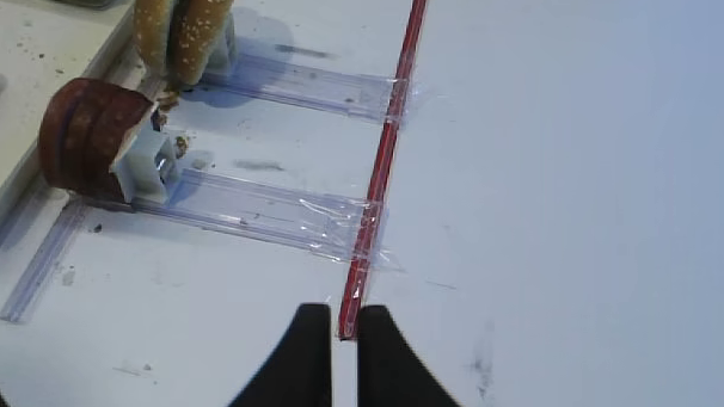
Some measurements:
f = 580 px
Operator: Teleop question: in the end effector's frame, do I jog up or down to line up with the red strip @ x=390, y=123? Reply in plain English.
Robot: For pointing at the red strip @ x=390, y=123, the required vertical shift in the gripper's frame is down.
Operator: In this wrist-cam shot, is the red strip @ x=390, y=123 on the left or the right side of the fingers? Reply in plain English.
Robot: With the gripper as reference, the red strip @ x=390, y=123 sits to the right.
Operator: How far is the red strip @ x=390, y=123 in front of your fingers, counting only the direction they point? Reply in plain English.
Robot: The axial distance from the jaws to the red strip @ x=390, y=123 is 10.9 inches.
